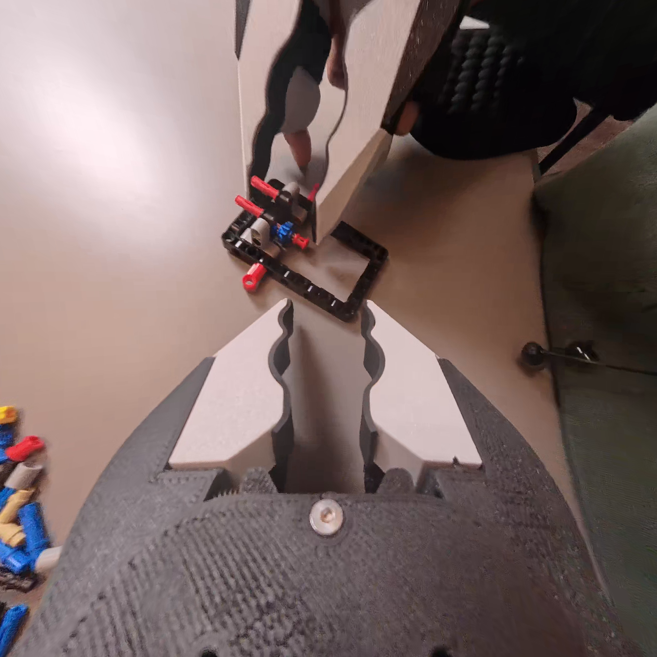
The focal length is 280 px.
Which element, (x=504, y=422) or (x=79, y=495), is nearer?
(x=504, y=422)

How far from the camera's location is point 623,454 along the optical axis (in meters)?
0.136

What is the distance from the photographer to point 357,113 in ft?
0.394

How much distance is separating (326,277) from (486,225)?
0.137 meters

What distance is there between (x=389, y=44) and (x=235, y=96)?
14.4cm

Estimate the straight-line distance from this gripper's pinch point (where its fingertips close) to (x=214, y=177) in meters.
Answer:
0.114

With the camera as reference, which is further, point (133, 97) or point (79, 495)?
point (133, 97)

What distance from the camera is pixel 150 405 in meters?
0.135

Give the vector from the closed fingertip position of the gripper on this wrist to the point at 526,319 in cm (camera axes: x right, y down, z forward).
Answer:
(13.9, 0.8, 4.0)

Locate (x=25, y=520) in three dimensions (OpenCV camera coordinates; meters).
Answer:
(-0.121, 0.077, 0.110)

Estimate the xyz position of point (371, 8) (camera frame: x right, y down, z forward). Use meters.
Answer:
(0.016, -0.122, 0.105)

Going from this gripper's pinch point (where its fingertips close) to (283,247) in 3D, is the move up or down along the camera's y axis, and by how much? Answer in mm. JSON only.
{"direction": "up", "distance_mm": 35}

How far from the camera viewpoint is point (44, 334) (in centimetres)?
13.5

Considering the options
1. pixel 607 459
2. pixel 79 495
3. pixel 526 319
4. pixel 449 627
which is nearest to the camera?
pixel 449 627

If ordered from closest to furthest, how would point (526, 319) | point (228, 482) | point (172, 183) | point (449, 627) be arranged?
point (449, 627), point (228, 482), point (172, 183), point (526, 319)

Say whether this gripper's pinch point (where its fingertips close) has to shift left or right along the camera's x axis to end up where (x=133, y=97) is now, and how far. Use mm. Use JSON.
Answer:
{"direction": "left", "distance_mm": 130}

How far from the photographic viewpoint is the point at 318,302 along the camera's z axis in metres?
0.163

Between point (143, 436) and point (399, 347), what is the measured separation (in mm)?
80

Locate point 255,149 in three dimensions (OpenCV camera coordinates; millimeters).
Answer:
(-39, -97, 148)

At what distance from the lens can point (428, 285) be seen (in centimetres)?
18.6

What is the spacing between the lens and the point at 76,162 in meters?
0.163

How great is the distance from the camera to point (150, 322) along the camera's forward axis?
0.146 m

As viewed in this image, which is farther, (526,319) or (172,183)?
(526,319)

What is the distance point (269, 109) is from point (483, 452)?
16.9cm

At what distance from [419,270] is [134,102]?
0.221 m

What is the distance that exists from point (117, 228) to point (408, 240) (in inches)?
7.09

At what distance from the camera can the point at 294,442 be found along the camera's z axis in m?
0.142
